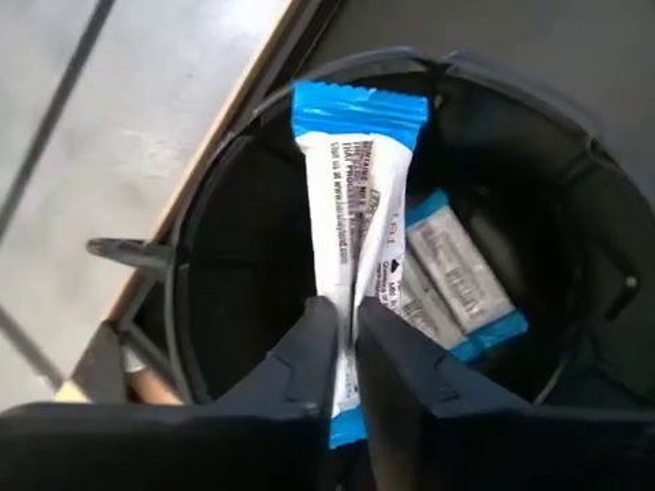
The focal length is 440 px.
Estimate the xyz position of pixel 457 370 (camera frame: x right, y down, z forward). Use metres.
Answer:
(0.020, 0.020, 0.071)

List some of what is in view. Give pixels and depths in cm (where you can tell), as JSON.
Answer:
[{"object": "black bowl", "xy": [620, 259]}, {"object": "blue-and-white bar", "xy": [350, 205], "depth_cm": 10.3}]

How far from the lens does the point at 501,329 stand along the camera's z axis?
0.248m

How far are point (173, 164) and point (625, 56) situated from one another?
1.244m

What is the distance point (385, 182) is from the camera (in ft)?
0.340

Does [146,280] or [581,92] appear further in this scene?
[146,280]

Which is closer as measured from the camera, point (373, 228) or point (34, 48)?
point (373, 228)

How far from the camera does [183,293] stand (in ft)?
0.594

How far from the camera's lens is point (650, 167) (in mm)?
246

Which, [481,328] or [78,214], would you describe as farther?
[78,214]

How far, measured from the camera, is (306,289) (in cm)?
24.1

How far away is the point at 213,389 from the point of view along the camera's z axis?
0.590ft

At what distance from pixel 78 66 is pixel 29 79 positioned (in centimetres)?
23.9

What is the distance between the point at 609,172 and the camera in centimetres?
13.5

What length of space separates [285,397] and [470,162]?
206mm

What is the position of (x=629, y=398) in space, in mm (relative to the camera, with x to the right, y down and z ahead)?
(102, 52, 156)

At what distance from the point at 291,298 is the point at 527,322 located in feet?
0.423

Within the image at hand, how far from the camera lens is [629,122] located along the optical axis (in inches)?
9.84
